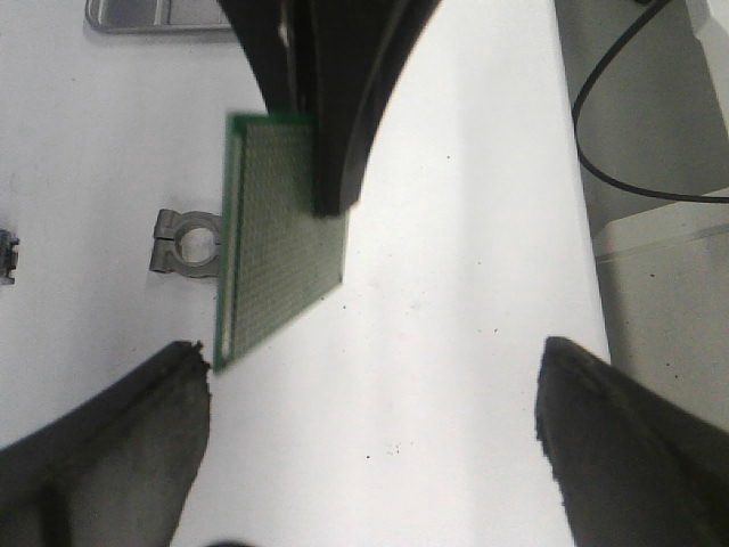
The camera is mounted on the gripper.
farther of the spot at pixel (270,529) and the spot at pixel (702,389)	the spot at pixel (702,389)
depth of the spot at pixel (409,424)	0.31 m
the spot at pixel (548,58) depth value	0.38 m
